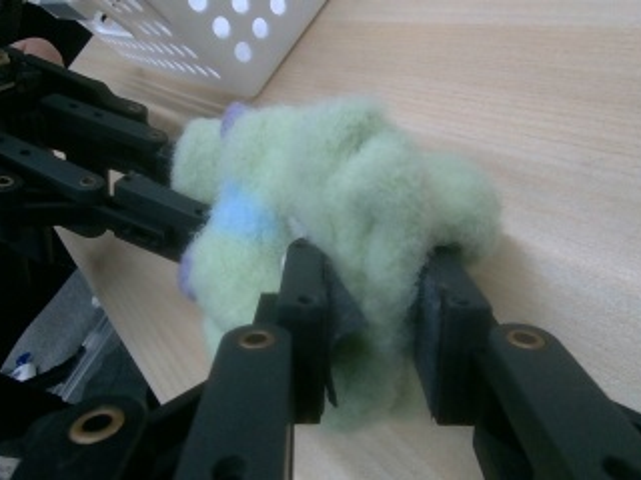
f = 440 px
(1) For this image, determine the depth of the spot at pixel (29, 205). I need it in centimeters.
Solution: Depth: 12.7 centimeters.
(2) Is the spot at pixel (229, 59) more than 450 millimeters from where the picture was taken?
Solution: No.
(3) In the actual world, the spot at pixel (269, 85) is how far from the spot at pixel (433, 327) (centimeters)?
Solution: Straight line: 18.9 centimeters.
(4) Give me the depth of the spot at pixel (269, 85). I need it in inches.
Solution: Estimated at 9.1 inches.
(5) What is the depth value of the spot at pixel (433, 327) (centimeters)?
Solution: Approximately 7.5 centimeters.
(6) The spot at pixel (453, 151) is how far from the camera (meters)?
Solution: Looks like 0.145 meters.
